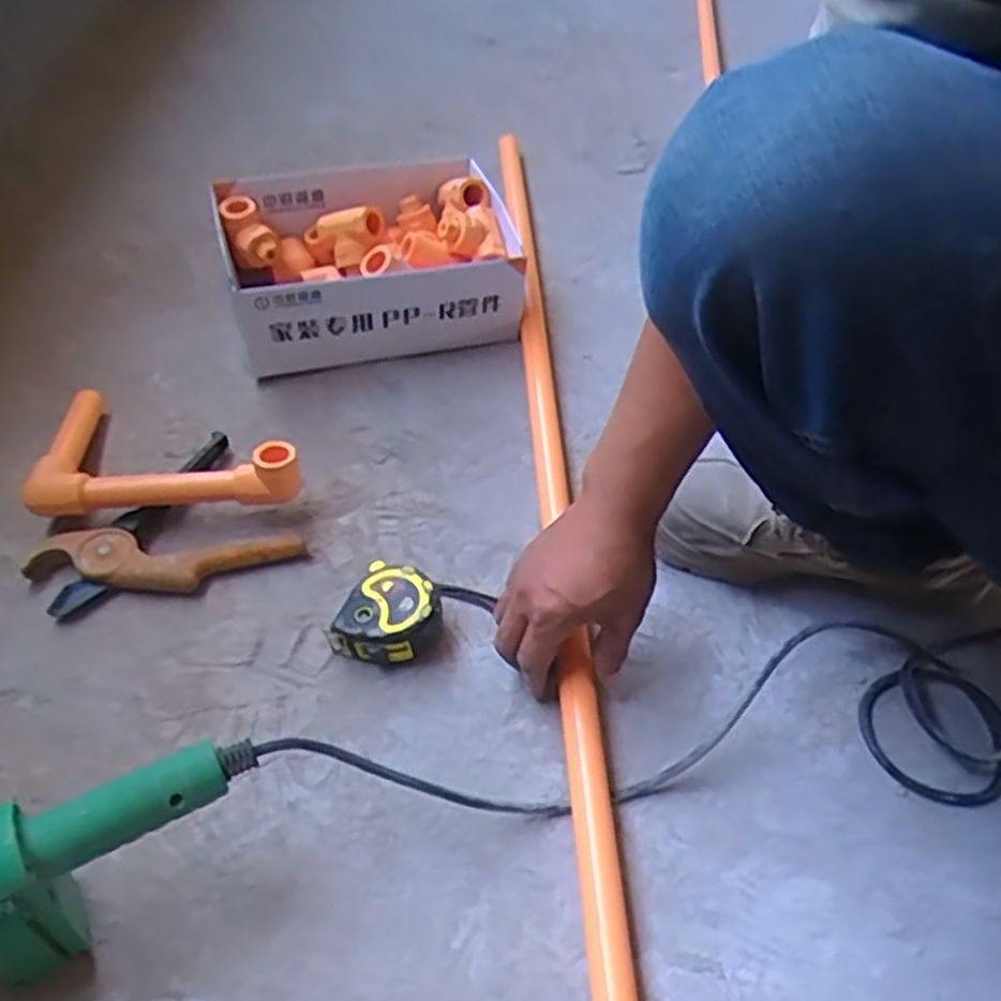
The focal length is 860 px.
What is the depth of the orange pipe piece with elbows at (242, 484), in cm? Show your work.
Edge pixels: (24, 483), (300, 465)
Actual size parallel to the image plane ≈ 24.0 cm
Apparent size = √((300 - 24)² + (483 - 465)²) = 277 px
Depth = focal length · actual size / apparent size = 860 · 24.0 / 277 = 74.5 cm
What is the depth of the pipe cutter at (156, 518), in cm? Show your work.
Edge pixels: (25, 577), (228, 438)
Actual size parallel to the image plane ≈ 19.8 cm
Apparent size = √((228 - 25)² + (577 - 438)²) = 246 px
Depth = focal length · actual size / apparent size = 860 · 19.8 / 246 = 69.2 cm
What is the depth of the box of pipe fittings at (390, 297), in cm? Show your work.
Edge pixels: (226, 283), (519, 238)
Actual size parallel to the image plane ≈ 30.7 cm
Apparent size = √((519 - 226)² + (283 - 238)²) = 296 px
Depth = focal length · actual size / apparent size = 860 · 30.7 / 296 = 89.2 cm
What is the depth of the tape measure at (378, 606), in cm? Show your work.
Edge pixels: (330, 623), (441, 623)
Actual size parallel to the image plane ≈ 8.4 cm
Apparent size = 441 - 330 = 111 px
Depth = focal length · actual size / apparent size = 860 · 8.4 / 111 = 65.1 cm
